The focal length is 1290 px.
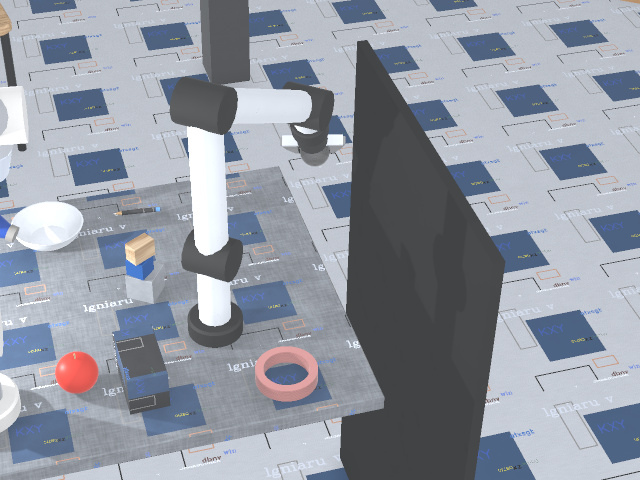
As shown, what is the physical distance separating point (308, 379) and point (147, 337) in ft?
0.88

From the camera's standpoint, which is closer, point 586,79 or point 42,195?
point 42,195

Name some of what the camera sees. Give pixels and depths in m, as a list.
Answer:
- cube (147, 286): 2.230 m
- box (141, 369): 2.026 m

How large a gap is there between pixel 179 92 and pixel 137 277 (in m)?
0.45

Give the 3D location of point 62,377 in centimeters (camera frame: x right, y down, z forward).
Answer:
(-40.7, 21.8, 204.9)

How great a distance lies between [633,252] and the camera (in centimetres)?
384.6

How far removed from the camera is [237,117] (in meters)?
1.96

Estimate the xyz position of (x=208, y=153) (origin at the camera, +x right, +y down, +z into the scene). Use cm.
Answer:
(-16.6, -12.9, 193.3)

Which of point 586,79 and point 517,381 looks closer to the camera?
point 517,381

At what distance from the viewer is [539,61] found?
4672 mm

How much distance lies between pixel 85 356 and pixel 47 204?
44.6cm

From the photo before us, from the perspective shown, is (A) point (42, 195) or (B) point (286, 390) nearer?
(B) point (286, 390)

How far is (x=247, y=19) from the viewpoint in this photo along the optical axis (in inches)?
172.37

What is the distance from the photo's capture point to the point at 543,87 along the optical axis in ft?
14.89

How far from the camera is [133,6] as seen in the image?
4927mm

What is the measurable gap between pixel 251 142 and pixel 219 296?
216.6 cm

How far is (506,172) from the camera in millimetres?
4145

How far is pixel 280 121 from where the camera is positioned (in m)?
2.11
